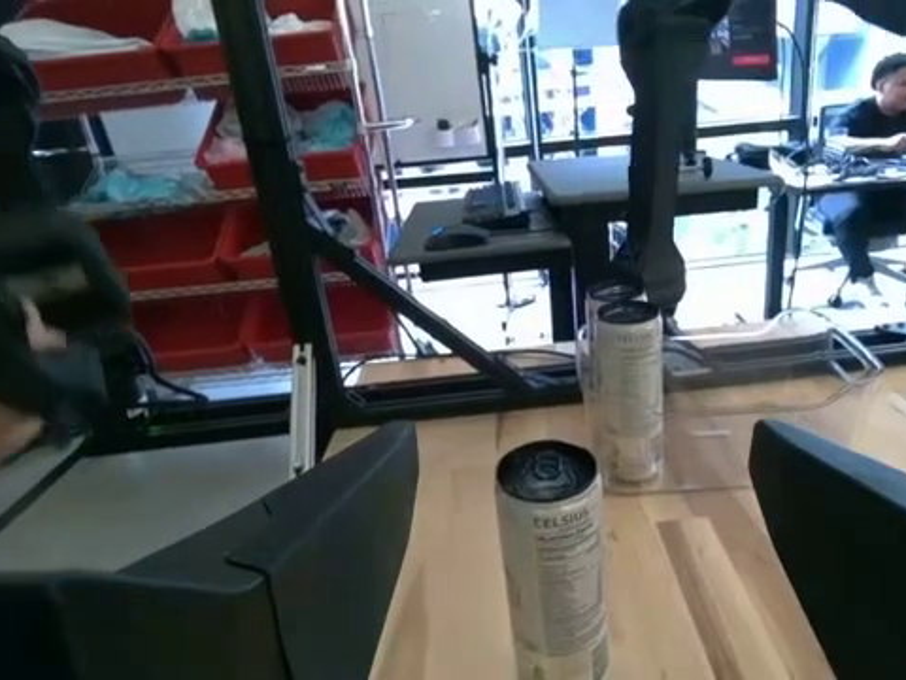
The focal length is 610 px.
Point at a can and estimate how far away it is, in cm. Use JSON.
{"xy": [550, 482], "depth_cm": 31.4}
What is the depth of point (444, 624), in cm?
43.2
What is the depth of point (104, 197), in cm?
243.1
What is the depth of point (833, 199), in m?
3.243
